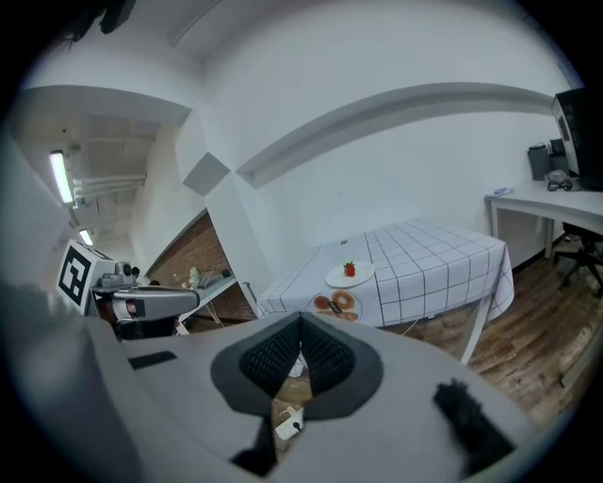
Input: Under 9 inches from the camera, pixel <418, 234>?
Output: No
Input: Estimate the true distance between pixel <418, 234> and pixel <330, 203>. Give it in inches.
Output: 20.2 inches
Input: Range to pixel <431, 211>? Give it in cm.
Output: 64.4 centimetres
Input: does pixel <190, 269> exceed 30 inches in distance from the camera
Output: Yes
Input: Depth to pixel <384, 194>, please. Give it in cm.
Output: 71.9 centimetres
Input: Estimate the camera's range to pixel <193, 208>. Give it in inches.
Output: 43.5 inches
